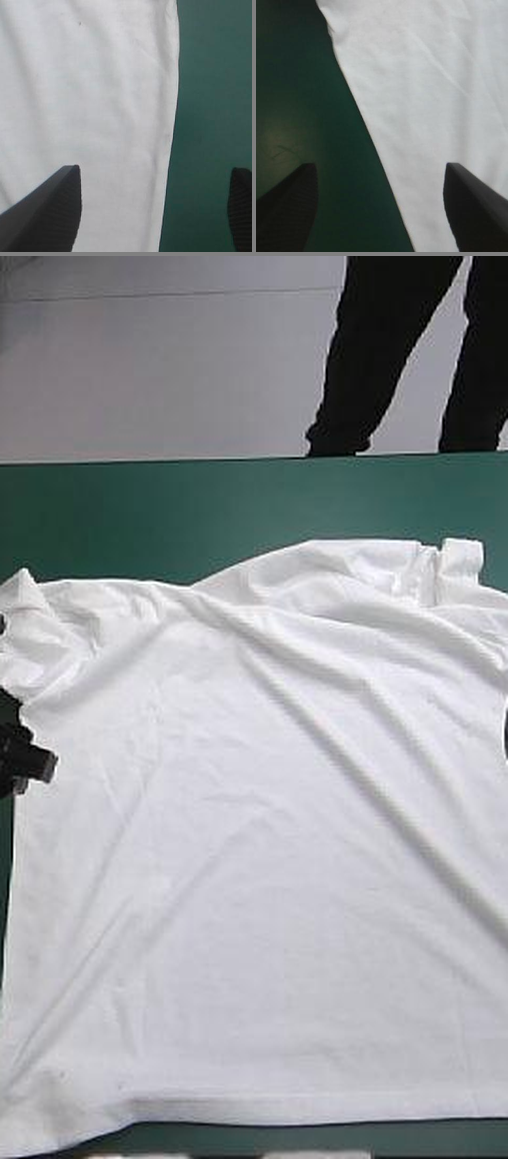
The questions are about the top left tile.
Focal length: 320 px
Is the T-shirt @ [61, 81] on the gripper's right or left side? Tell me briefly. I'm going with left.
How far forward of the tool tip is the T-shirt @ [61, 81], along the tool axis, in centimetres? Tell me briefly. Looks like 16 cm.
